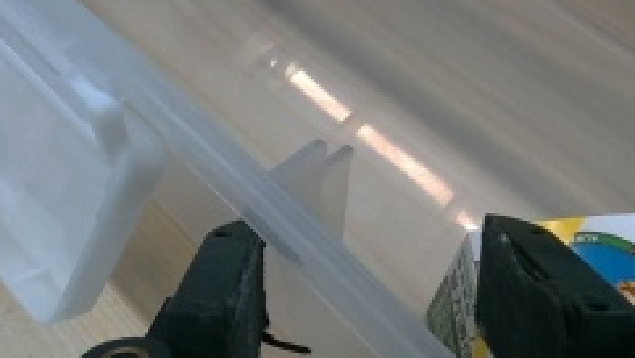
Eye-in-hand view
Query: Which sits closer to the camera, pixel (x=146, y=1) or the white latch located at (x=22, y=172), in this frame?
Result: The white latch located at (x=22, y=172)
